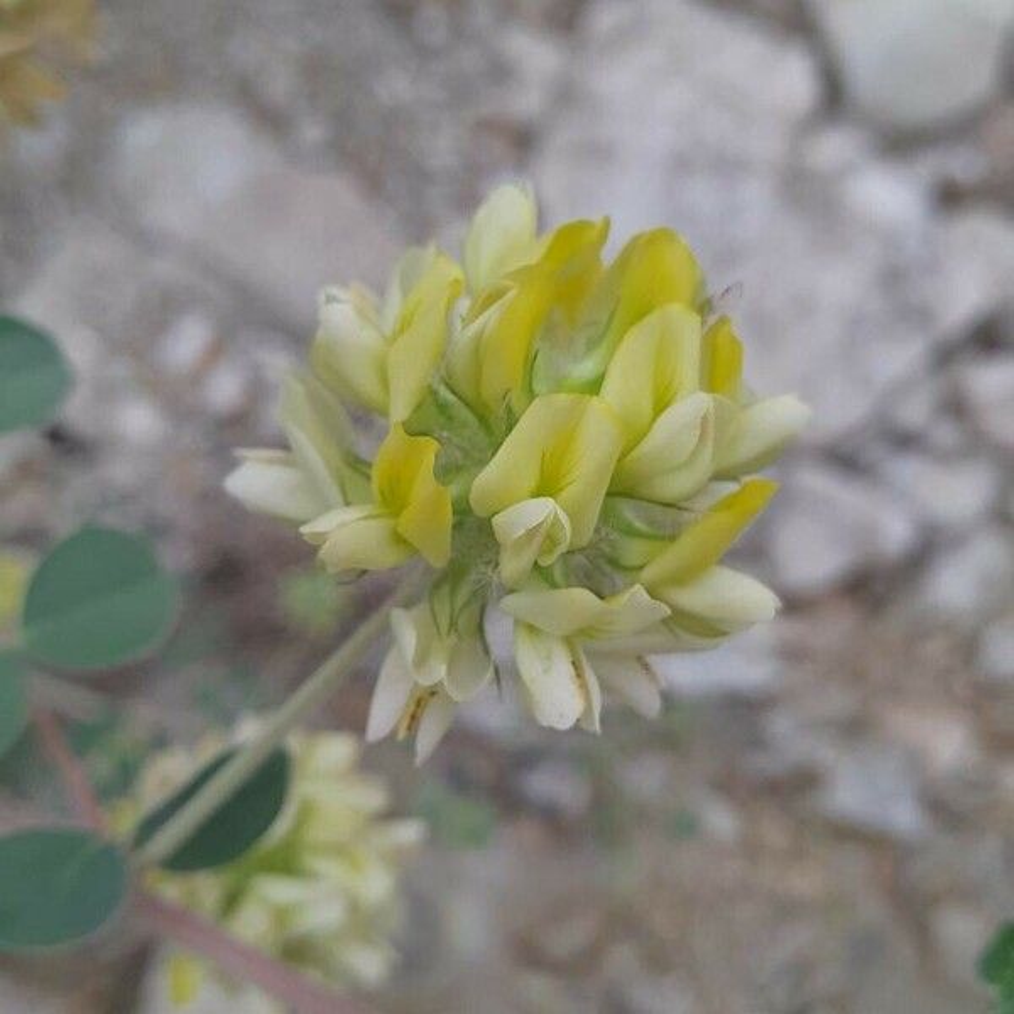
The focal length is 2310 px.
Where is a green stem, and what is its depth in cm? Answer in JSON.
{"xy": [271, 730], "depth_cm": 14.1}
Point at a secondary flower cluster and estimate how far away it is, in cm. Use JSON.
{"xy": [531, 465], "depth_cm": 13.0}
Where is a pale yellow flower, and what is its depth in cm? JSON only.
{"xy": [299, 869], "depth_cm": 17.8}
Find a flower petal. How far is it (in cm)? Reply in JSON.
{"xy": [555, 460], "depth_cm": 13.1}
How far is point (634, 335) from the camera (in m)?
0.131
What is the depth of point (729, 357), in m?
0.135
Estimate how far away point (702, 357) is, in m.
0.135
